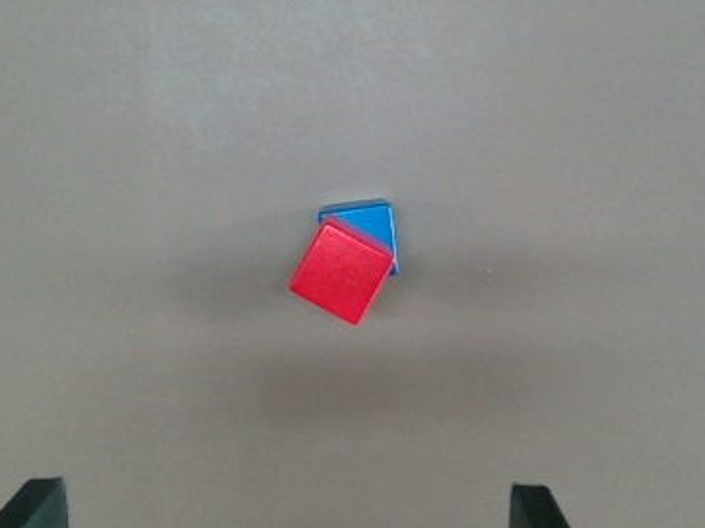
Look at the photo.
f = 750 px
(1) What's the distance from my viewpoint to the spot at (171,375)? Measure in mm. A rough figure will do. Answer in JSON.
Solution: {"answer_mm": 573}
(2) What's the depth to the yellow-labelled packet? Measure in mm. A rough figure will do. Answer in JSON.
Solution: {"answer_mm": null}
